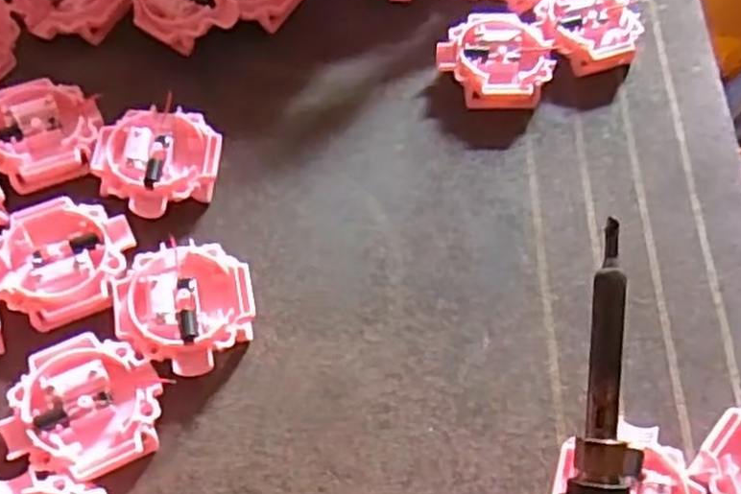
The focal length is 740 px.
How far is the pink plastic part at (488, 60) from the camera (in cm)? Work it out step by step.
Edge pixels: (435, 60), (556, 60)
Physical size ≈ 5.9 cm
Size in pixels = 556 − 435 = 121 px
Distance = focal length × physical size / size in pixels = 740 × 5.9 / 121 = 36.1 cm
